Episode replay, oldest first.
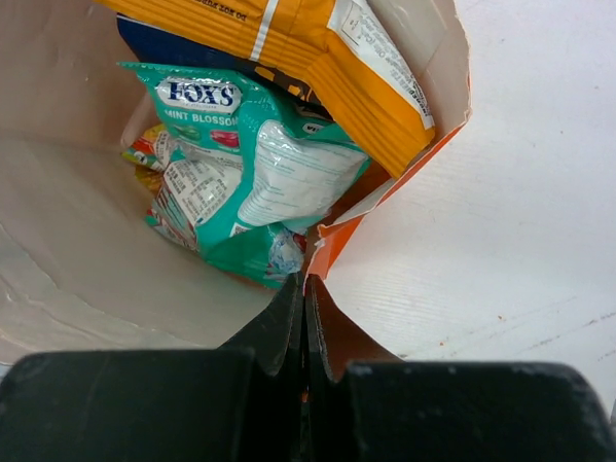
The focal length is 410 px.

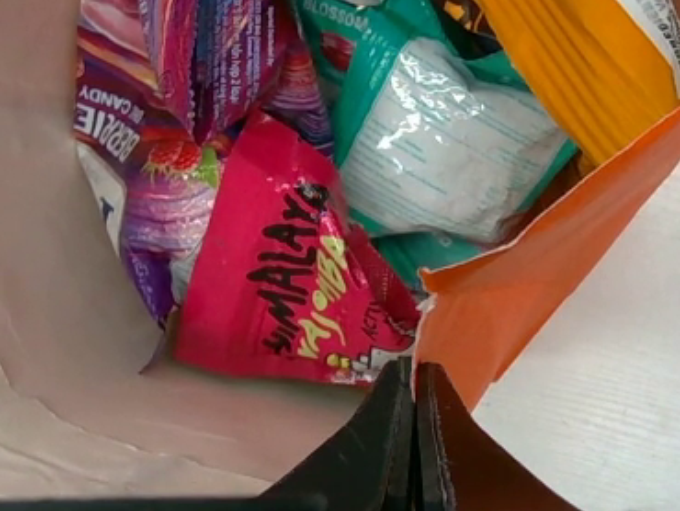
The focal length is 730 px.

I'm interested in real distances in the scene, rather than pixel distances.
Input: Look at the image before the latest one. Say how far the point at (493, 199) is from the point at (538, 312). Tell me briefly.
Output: approx 115 mm
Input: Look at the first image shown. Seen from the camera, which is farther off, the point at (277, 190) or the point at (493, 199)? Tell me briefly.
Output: the point at (493, 199)
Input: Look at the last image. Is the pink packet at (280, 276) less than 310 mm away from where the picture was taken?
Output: yes
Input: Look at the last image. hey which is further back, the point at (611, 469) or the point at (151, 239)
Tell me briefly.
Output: The point at (611, 469), by depth.
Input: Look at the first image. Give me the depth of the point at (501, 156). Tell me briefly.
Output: Maybe 367 mm.
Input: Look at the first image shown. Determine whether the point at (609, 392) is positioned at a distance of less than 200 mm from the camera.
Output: no
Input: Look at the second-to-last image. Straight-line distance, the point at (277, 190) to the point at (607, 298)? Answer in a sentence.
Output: That's roughly 348 mm.
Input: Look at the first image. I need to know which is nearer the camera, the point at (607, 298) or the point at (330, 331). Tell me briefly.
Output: The point at (330, 331).
